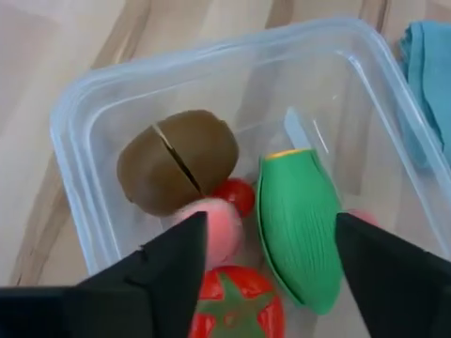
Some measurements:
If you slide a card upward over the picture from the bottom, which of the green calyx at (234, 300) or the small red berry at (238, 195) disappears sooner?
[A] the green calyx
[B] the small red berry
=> A
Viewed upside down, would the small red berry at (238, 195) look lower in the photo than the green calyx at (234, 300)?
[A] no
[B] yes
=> B
